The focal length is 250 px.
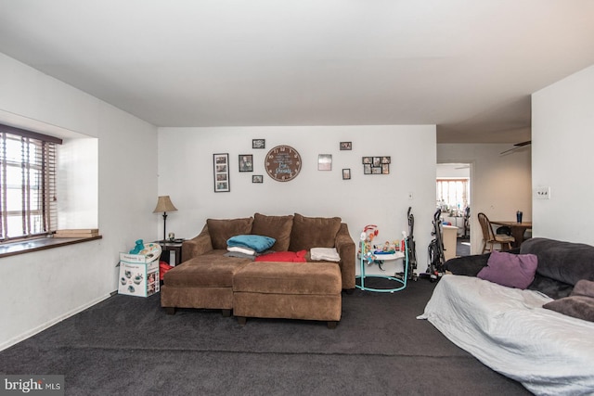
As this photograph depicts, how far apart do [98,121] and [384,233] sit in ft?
13.1

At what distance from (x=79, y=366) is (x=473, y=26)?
3.50 metres

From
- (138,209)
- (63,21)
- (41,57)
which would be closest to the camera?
(63,21)

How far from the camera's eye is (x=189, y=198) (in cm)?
400

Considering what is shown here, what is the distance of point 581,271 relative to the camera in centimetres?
192

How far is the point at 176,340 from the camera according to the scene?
2.09m

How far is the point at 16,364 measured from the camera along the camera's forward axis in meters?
1.78

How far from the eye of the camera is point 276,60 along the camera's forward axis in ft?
6.66

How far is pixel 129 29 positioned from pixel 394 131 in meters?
3.42

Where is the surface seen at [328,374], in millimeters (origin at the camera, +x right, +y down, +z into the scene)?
(208, 1180, 1696)

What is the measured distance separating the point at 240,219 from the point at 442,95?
291cm

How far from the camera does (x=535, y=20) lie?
5.18 ft

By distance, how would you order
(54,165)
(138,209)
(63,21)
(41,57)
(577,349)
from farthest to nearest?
1. (138,209)
2. (54,165)
3. (41,57)
4. (63,21)
5. (577,349)

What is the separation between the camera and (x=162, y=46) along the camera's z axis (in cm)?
184

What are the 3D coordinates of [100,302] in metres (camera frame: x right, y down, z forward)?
(-2.18, 1.17, 2.82)

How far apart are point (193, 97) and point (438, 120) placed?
10.7 ft

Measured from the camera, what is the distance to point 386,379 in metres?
1.64

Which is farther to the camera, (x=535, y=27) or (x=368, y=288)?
(x=368, y=288)

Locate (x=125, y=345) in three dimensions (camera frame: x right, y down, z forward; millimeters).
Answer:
(-1361, 1173, 2016)

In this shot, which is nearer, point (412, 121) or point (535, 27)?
point (535, 27)

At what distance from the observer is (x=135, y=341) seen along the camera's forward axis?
81.4 inches

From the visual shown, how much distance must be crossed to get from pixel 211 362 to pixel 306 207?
2472 mm

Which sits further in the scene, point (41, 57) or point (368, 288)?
point (368, 288)
